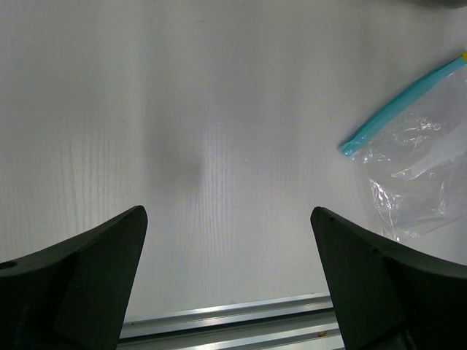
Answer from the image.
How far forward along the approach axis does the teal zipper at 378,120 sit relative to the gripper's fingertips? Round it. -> 7 in
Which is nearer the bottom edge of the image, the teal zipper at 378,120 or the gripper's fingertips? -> the gripper's fingertips
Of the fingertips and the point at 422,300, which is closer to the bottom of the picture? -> the point at 422,300
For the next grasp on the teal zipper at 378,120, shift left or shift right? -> right
